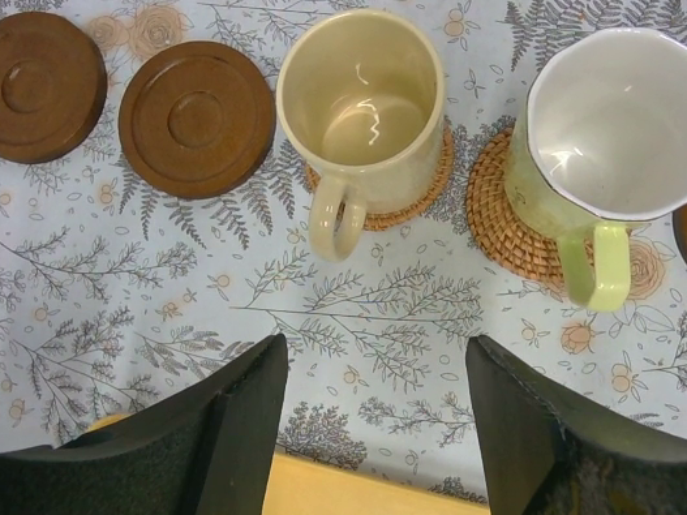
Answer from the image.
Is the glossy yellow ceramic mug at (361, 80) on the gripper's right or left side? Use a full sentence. The glossy yellow ceramic mug at (361, 80) is positioned to the gripper's left.
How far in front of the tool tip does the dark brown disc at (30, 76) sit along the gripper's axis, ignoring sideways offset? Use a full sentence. Ignoring sideways offset, the dark brown disc at (30, 76) is ahead of the fingertips along the gripper's pointing direction by 26.6 cm.
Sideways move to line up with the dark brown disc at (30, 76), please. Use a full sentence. For the fingers to line up with the dark brown disc at (30, 76), the hand should shift 25.1 cm left.
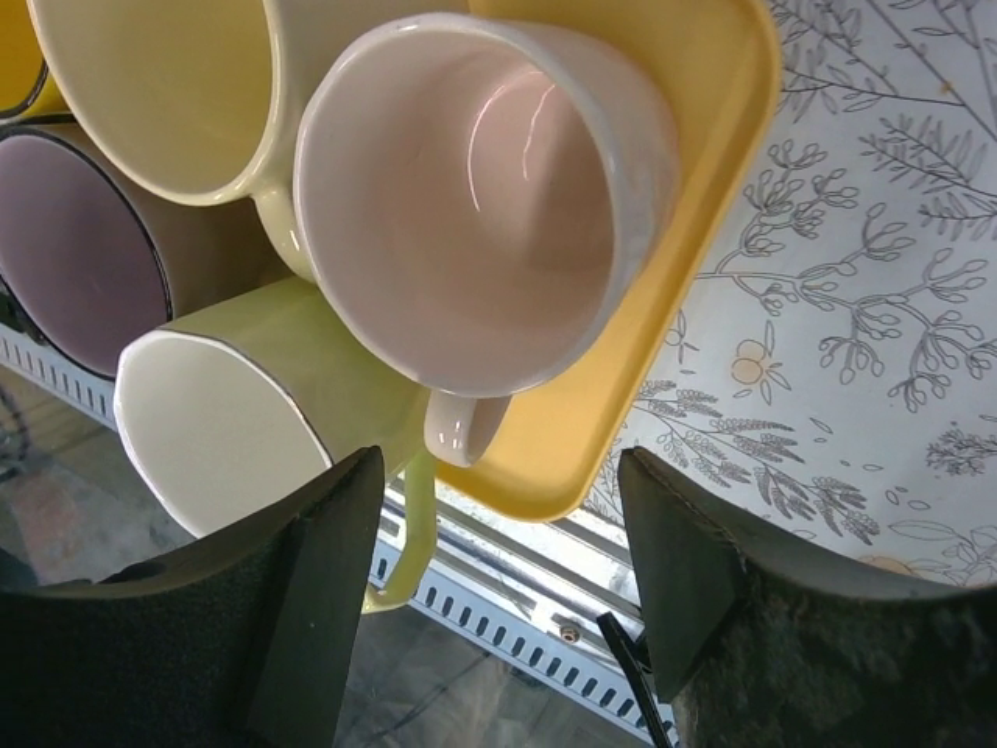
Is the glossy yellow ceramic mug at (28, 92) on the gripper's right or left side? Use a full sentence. The glossy yellow ceramic mug at (28, 92) is positioned to the gripper's left.
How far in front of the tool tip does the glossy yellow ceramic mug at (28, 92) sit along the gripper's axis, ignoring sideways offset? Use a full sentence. Ignoring sideways offset, the glossy yellow ceramic mug at (28, 92) is ahead of the fingertips along the gripper's pointing direction by 9.9 cm.
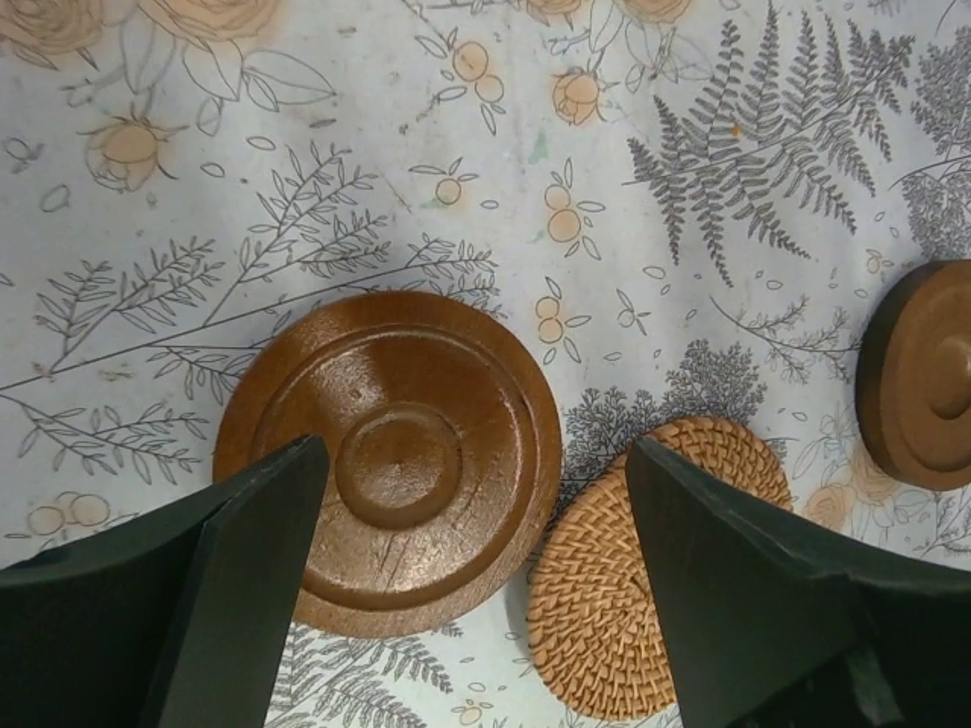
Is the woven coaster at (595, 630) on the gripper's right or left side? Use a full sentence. The woven coaster at (595, 630) is positioned to the gripper's right.
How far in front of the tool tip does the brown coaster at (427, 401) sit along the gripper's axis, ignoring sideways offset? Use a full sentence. Ignoring sideways offset, the brown coaster at (427, 401) is ahead of the fingertips along the gripper's pointing direction by 3.0 cm.
